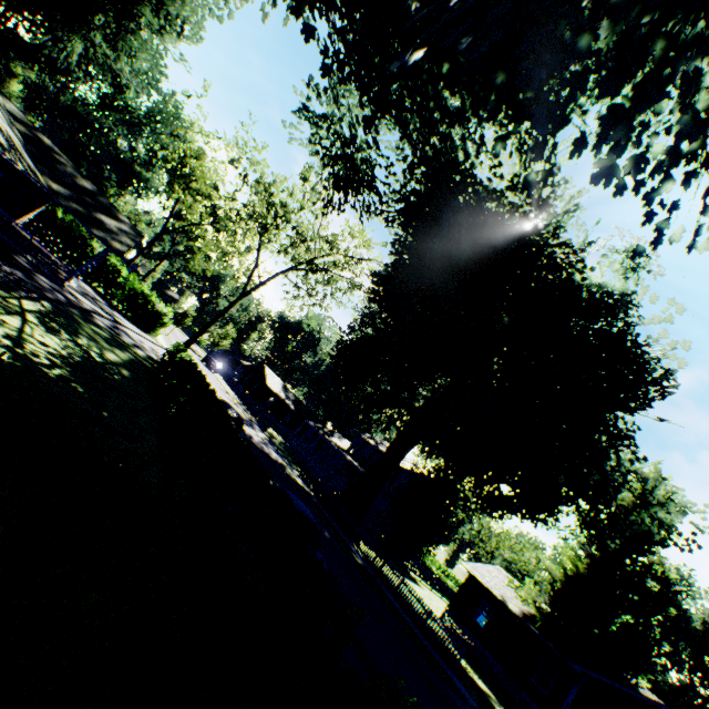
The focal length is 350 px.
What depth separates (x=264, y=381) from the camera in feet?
200

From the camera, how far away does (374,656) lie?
1186 centimetres

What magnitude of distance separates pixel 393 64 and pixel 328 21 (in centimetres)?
943

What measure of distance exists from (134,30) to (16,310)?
20955 mm

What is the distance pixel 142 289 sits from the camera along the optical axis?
3281 cm

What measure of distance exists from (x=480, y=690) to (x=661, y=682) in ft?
295

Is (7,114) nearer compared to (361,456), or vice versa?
(7,114)

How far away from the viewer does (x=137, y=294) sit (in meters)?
32.8

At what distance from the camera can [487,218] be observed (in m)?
24.5

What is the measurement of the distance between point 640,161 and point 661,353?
28554mm

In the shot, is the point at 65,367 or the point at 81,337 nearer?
the point at 65,367

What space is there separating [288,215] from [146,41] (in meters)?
15.3

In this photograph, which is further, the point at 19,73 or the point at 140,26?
the point at 19,73

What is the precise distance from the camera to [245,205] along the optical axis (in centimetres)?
3394

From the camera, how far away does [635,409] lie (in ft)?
66.8

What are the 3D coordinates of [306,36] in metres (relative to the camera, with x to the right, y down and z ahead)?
(-1.13, -7.45, 8.30)

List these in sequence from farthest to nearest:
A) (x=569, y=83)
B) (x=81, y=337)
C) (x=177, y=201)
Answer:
(x=177, y=201) → (x=81, y=337) → (x=569, y=83)

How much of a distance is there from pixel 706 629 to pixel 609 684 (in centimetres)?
7523

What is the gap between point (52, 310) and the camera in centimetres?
1573

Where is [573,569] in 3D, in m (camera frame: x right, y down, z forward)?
(17.18, 16.91, 27.83)

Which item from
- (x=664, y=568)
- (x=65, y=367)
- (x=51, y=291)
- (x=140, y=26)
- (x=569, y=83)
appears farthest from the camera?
(x=664, y=568)

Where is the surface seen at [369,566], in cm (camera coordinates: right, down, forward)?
(100, 1413, 2361)

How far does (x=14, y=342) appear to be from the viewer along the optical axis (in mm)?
10203
